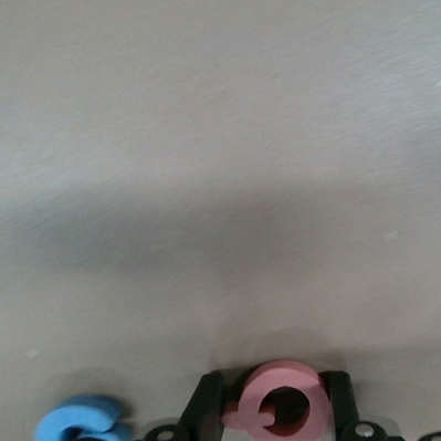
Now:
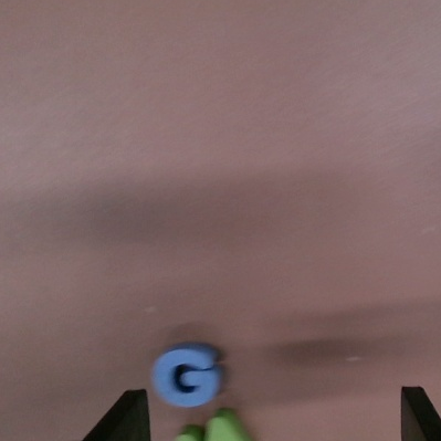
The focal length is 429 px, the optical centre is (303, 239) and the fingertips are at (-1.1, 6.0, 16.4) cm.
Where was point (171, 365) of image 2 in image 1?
[61, 427]
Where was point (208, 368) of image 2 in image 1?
[107, 430]
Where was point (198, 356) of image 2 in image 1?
[93, 414]
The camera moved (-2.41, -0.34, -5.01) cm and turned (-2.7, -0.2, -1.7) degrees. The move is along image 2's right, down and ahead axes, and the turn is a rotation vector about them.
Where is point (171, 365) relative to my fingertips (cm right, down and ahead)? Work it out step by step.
Match in image 1: (61, 427)
Lens distortion: small
Corrected for the turn = (61, 427) rotated by (2.7, 0.2, 1.7) degrees = (62, 396)
Disparity in x = 62 - 171 = -109 px
Pixels from centre = 62 - 303 = -241 px
Depth = (focal length · move right - pixels from centre · move ahead) / disparity = (429 · (-2.41) - (-241) · (-5.01)) / (-109) = (-1033.89 - 1207.41) / (-109) = -2241.3 / (-109) = 20.6 cm
Right of the camera = (x - centre x) · depth / focal length = (171 - 303) · 20.6 / 429 = -6.3 cm
Down from the camera = (y - centre y) · depth / focal length = (365 - 239) · 20.6 / 429 = 6.1 cm
From the fingertips = (right, down, depth) - fingertips = (-6.3, 6.1, 20.6) - (-1.1, 6.0, 16.4) = (-5.2, 0.1, 4.2) cm
If I closed now, would that point be between the fingertips? no
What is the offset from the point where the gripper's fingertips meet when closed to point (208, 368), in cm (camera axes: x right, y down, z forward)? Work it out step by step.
Match in image 1: (107, 430)
Lens distortion: small
Corrected for the turn = (107, 430) rotated by (2.7, 0.2, 1.7) degrees = (107, 400)
Disparity in x = 107 - 208 = -101 px
Pixels from centre = 107 - 303 = -196 px
Depth = (focal length · move right - pixels from centre · move ahead) / disparity = (429 · (-2.41) - (-196) · (-5.01)) / (-101) = (-1033.89 - 981.96) / (-101) = -2015.85 / (-101) = 20.0 cm
Right of the camera = (x - centre x) · depth / focal length = (208 - 303) · 20.0 / 429 = -4.4 cm
Down from the camera = (y - centre y) · depth / focal length = (368 - 239) · 20.0 / 429 = 6.0 cm
From the fingertips = (right, down, depth) - fingertips = (-4.4, 6.0, 20.0) - (-1.1, 6.0, 16.4) = (-3.3, 0.0, 3.6) cm
If I closed now, would that point be between the fingertips? no
